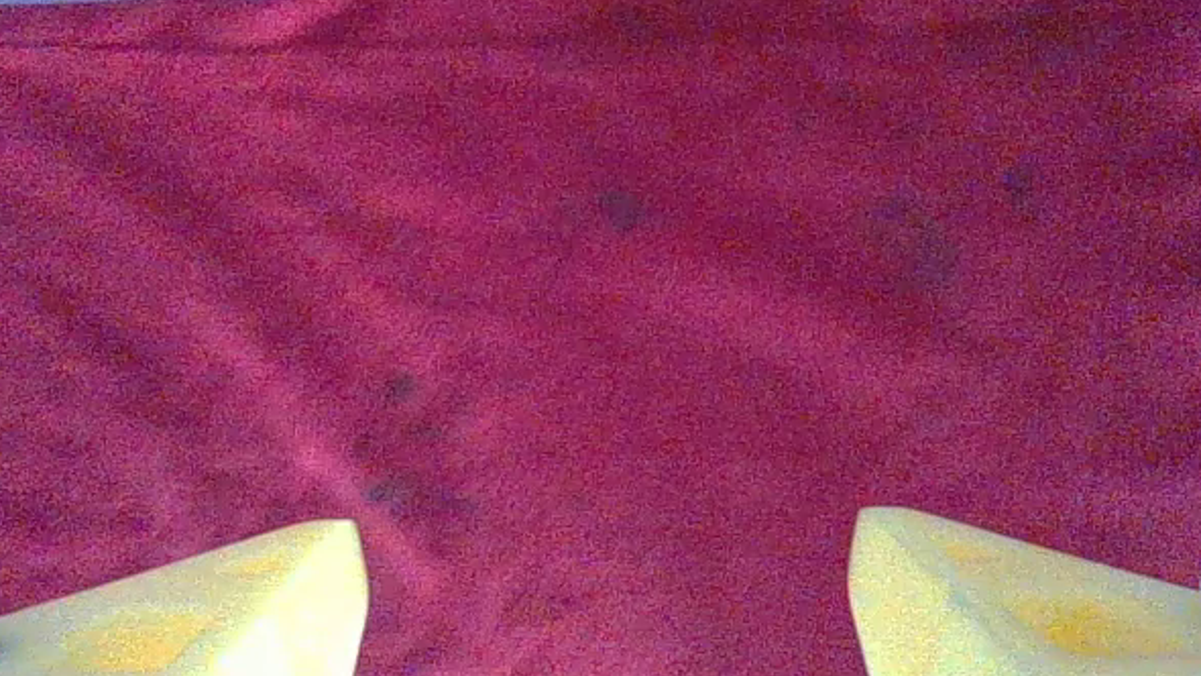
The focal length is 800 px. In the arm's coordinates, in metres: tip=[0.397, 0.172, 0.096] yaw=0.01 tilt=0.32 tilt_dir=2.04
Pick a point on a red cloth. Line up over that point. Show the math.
Red cloth: pixel (581, 271)
Going straight down, the gripper lands at: (658, 355)
Error right in the image ≈ -0.016 m
Error up in the image ≈ 0.018 m
Image right, in the arm's axes = (cos(yaw), sin(yaw)) = (cos(0.01), sin(0.01)) = (1.000, 0.010)
Image up, in the arm's axes = (-sin(yaw), cos(yaw)) = (-0.010, 1.000)
Move = error right · image right + error up · image up = -0.016 · (1.000, 0.010) + 0.018 · (-0.010, 1.000) = (-0.016, 0.018) m
New position = tip + move = (0.397, 0.172) + (-0.016, 0.018) = (0.381, 0.190) m
Distance to move = √((-0.016)² + 0.018²) = 0.024 m
Lined up to begin with (within 0.02 m)? 0.024 ≥ 0.02, so no
